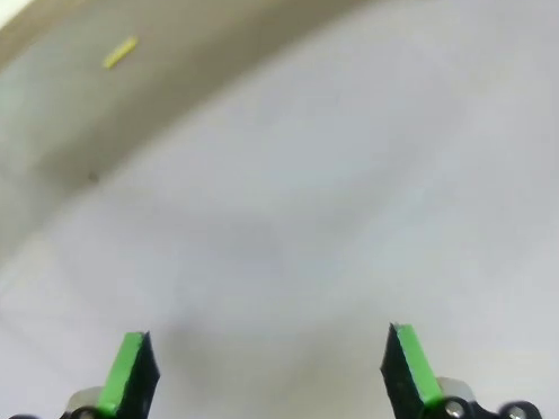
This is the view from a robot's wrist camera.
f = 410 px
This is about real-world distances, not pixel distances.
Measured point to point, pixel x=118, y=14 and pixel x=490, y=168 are 27.3 centimeters apart.
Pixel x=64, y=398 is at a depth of 23.5 centimeters.
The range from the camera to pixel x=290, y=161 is 23.7 centimeters.
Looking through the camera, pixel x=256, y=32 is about 24.7 centimeters away.
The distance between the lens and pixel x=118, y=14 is 25.9 centimeters.
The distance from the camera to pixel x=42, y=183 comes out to 25.0 centimeters.
